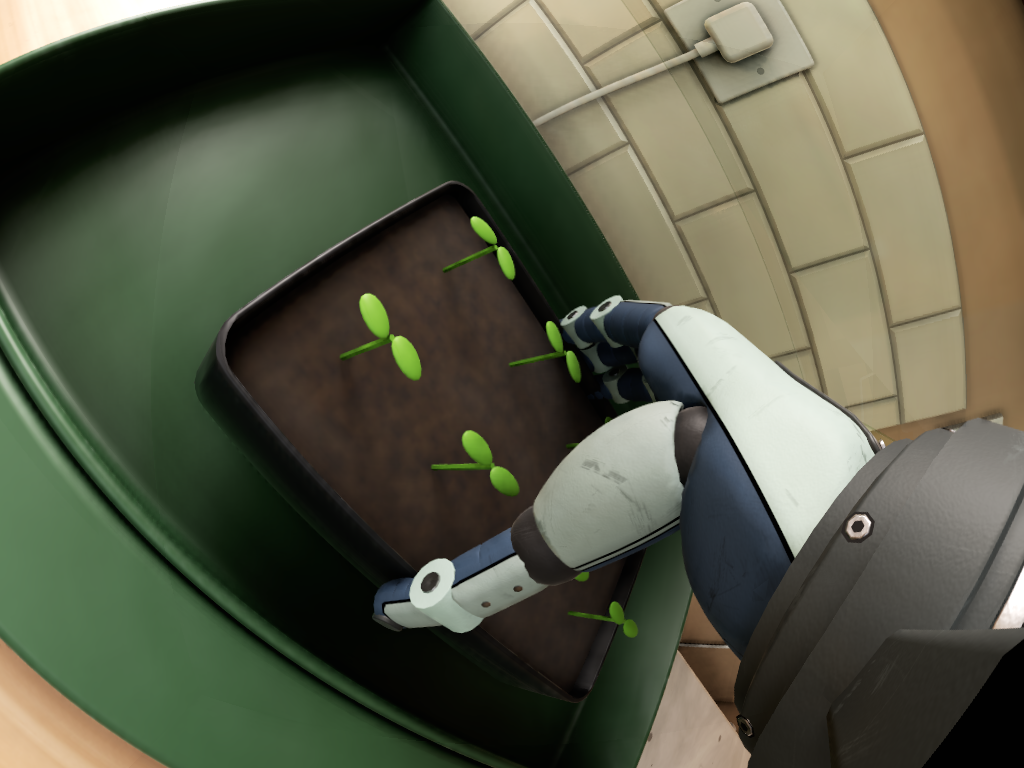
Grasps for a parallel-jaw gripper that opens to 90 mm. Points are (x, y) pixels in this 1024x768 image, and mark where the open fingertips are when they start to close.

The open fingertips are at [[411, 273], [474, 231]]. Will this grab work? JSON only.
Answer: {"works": true}

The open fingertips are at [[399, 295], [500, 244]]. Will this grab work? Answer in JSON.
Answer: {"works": true}

